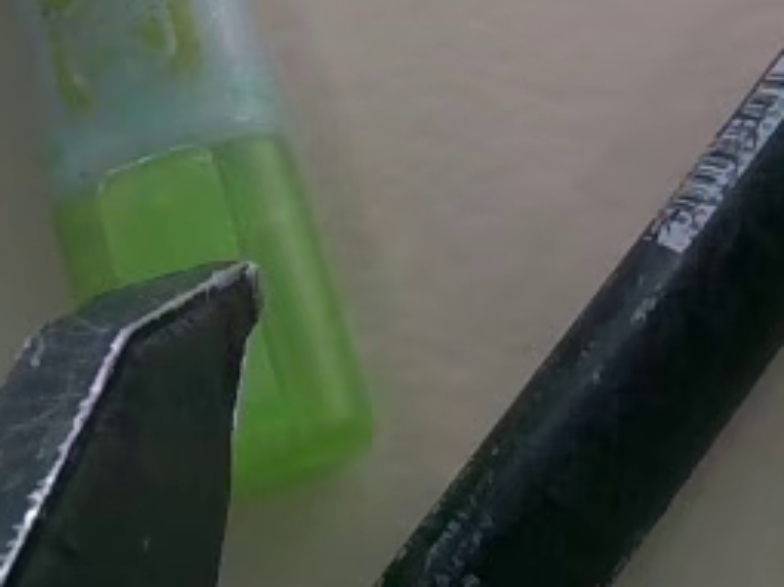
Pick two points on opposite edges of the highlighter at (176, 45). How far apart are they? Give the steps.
Physical span ≈ 2.4 cm
Endpoints: (42, 87), (250, 23)
Span in pixels = √((250 − 42)² + (87 − 23)²) = 218 px
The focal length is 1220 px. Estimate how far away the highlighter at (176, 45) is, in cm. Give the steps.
Depth = focal length × physical span / span in pixels = 1220 × 2.4 / 218 = 13.4 cm
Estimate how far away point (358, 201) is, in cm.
14.1
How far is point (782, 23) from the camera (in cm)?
14.8
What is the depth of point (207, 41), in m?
0.137
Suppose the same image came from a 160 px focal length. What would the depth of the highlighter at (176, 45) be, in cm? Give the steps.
Depth = focal length × physical span / span in pixels = 160 × 2.4 / 218 = 1.8 cm
